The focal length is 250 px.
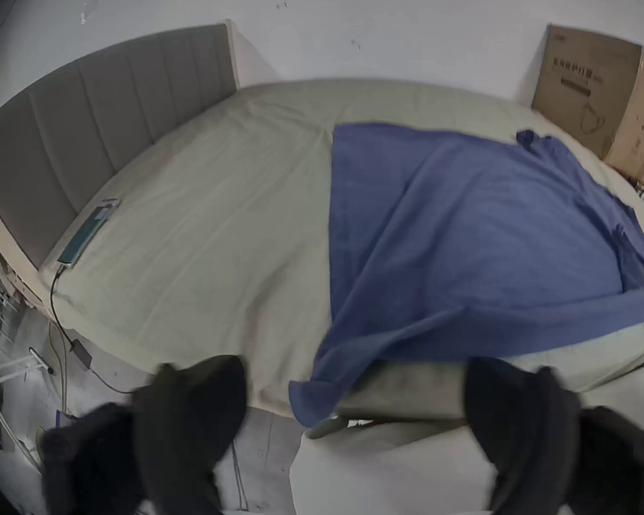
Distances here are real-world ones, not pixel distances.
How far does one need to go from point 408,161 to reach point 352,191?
123 millimetres

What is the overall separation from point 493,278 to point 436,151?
10.64 inches

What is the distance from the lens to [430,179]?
1.011 feet

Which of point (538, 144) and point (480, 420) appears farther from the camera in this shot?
point (538, 144)

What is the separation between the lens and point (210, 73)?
75.4 cm

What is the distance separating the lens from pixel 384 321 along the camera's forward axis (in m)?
0.18

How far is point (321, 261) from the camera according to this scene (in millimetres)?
233

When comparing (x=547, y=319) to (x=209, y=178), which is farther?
(x=209, y=178)

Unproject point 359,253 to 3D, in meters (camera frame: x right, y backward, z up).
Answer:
(0.036, -0.235, 0.004)

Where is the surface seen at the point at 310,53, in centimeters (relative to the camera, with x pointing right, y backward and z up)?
(-8.6, -87.1, 92.5)

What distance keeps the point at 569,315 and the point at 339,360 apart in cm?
22.5

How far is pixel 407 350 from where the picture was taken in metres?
0.16

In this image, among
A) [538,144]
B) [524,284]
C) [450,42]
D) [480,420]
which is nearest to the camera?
[480,420]

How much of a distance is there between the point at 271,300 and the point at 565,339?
275 millimetres

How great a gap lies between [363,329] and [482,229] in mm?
182

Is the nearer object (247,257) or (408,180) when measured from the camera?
(247,257)

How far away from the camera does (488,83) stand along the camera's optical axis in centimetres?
78.2

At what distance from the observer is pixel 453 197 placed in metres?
0.28

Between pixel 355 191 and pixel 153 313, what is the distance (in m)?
0.27

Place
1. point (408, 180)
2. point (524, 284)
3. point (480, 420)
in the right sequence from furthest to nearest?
point (408, 180) > point (524, 284) > point (480, 420)

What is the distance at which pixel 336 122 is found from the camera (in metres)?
0.48

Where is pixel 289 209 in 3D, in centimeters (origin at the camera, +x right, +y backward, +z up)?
(-3.9, -29.0, 5.7)

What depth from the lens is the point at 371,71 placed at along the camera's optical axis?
0.90m
